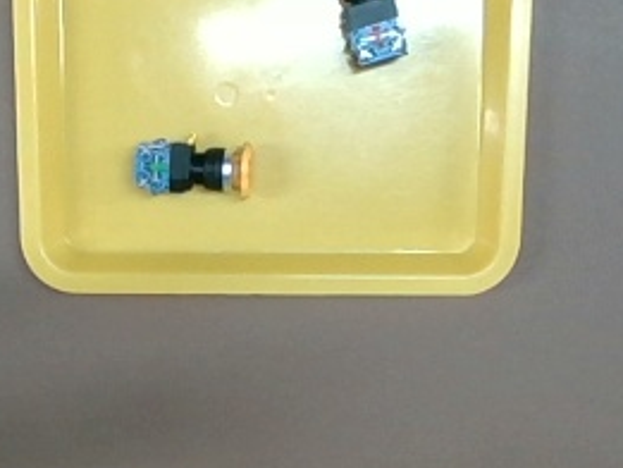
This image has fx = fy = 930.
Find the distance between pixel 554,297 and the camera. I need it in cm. 65.2 centimetres
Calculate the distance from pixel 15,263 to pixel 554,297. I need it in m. 0.376 metres
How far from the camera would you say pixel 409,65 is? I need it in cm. 63.0 centimetres
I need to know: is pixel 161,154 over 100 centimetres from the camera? No
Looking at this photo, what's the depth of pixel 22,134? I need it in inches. 23.5 inches
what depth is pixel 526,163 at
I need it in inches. 25.2 inches
